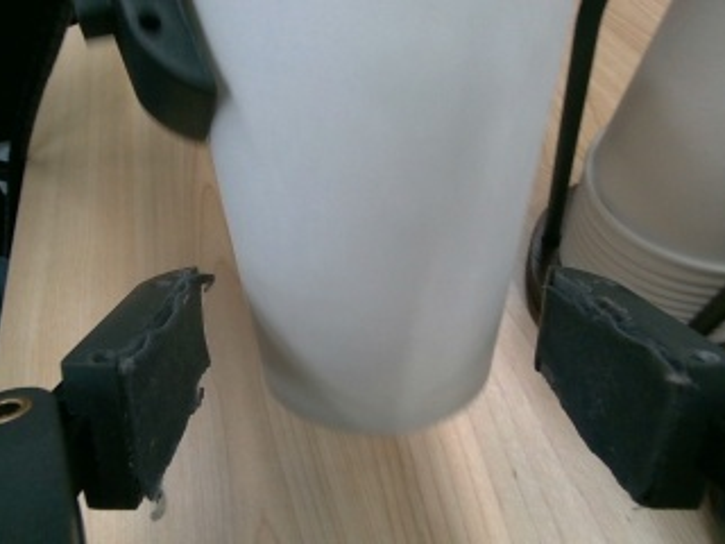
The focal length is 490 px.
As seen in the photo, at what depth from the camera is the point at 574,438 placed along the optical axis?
0.604 feet

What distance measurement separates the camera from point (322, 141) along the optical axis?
84 millimetres

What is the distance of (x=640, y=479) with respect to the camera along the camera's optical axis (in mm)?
74

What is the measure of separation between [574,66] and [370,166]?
94 mm

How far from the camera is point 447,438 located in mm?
190

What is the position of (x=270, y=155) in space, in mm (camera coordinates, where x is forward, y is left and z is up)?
(88, 17, 21)

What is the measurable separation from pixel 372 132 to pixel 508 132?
2.5 cm

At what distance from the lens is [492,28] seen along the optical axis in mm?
77

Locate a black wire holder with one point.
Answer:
(565,146)

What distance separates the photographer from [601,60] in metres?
0.30

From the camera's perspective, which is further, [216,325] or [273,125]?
[216,325]

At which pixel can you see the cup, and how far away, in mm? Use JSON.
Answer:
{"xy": [374, 227], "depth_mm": 92}

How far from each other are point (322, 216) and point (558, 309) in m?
0.05

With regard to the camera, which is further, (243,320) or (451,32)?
(243,320)

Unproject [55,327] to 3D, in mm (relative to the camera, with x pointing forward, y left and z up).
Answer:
(246, 160, -29)

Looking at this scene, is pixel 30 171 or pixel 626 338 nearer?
pixel 626 338

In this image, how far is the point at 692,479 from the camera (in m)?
0.07

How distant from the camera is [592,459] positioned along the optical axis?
7.08 inches

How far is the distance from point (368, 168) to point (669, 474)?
0.06 metres
